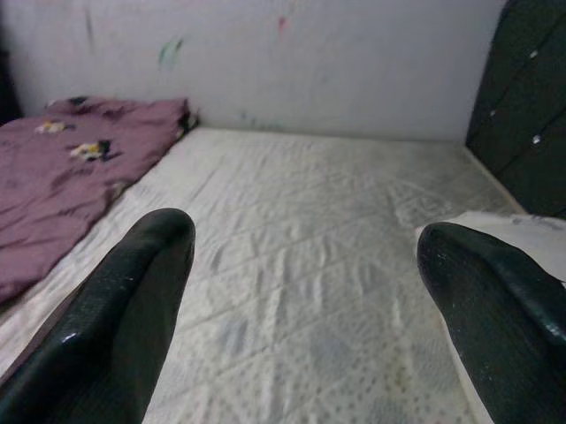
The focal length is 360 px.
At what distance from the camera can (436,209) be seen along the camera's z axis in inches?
35.65

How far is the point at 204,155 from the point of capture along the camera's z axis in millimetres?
1148

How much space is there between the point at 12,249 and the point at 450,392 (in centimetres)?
79.9

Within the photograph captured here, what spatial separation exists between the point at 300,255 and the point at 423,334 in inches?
10.60

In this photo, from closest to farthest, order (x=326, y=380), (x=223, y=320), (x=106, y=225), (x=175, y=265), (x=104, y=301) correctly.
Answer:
(x=104, y=301) → (x=175, y=265) → (x=326, y=380) → (x=223, y=320) → (x=106, y=225)

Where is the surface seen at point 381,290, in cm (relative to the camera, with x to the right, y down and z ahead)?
(17.1, 14.2, 64.8)

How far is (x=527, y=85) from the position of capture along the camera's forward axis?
0.916 m

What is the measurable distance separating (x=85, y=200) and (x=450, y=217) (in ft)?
2.876

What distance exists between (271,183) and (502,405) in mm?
940

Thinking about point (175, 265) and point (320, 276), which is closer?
point (175, 265)

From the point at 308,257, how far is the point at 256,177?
0.381m

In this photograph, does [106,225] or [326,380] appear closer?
[326,380]

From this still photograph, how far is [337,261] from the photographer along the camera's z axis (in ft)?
2.343

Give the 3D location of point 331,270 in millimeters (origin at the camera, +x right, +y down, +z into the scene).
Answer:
(85, 113, 689)

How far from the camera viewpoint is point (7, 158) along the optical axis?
104.8 cm

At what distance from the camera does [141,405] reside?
7.3cm

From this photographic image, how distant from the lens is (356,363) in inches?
20.26

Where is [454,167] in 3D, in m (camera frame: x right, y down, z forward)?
(0.524, -0.140, 1.121)

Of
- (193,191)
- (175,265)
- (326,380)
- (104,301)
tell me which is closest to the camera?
(104,301)

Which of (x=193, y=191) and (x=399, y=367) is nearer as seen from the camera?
(x=399, y=367)

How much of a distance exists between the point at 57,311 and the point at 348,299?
0.596 meters

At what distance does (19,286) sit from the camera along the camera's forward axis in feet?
1.968

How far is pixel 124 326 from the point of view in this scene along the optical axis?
0.201 ft
